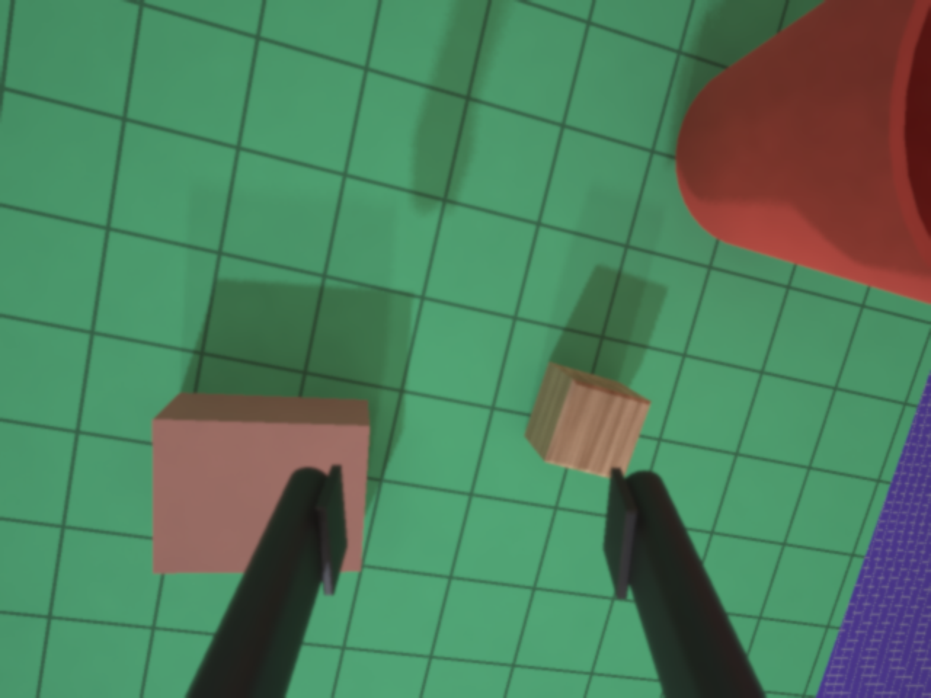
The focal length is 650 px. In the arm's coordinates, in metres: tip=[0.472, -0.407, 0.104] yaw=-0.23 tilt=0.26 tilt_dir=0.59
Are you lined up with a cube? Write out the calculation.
Cube: pixel (585, 420)
Spot straight below the gripper: (437, 419)
Offset right in the image: about 0.043 m
Offset up in the image: about 0.006 m
Image right, in the arm's axes = (cos(yaw), sin(yaw)) = (cos(-0.23), sin(-0.23)) = (0.974, -0.228)
Image up, in the arm's axes = (-sin(yaw), cos(yaw)) = (0.228, 0.974)
Move = offset right * image right + offset up * image up = 0.043 * (0.974, -0.228) + 0.006 * (0.228, 0.974) = (0.043, -0.004) m
Target = tip + move = (0.472, -0.407) + (0.043, -0.004) = (0.515, -0.411) m
Length of the move = sqrt(0.043^2 + (-0.004)^2) = 0.043 m
Lined up (within 0.02 m)? 0.043 >= 0.02, so no
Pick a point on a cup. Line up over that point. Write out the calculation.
Cup: pixel (822, 146)
Spot straight below the gripper: (437, 419)
Offset right in the image: about 0.071 m
Offset up in the image: about 0.083 m
Image right, in the arm's axes = (cos(yaw), sin(yaw)) = (cos(-0.23), sin(-0.23)) = (0.974, -0.228)
Image up, in the arm's axes = (-sin(yaw), cos(yaw)) = (0.228, 0.974)
Move = offset right * image right + offset up * image up = 0.071 * (0.974, -0.228) + 0.083 * (0.228, 0.974) = (0.088, 0.065) m
Target = tip + move = (0.472, -0.407) + (0.088, 0.065) = (0.560, -0.342) m
Length of the move = sqrt(0.088^2 + 0.065^2) = 0.109 m
Lined up before the move (within 0.02 m)? 0.109 >= 0.02, so no
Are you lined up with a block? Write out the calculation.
Block: pixel (246, 473)
Spot straight below the gripper: (437, 419)
Offset right in the image: about -0.059 m
Offset up in the image: about -0.004 m
Image right, in the arm's axes = (cos(yaw), sin(yaw)) = (cos(-0.23), sin(-0.23)) = (0.974, -0.228)
Image up, in the arm's axes = (-sin(yaw), cos(yaw)) = (0.228, 0.974)
Move = offset right * image right + offset up * image up = -0.059 * (0.974, -0.228) + (-0.004) * (0.228, 0.974) = (-0.058, 0.010) m
Target = tip + move = (0.472, -0.407) + (-0.058, 0.010) = (0.414, -0.397) m
Length of the move = sqrt((-0.058)^2 + 0.010^2) = 0.059 m
Lined up (within 0.02 m)? 0.059 >= 0.02, so no
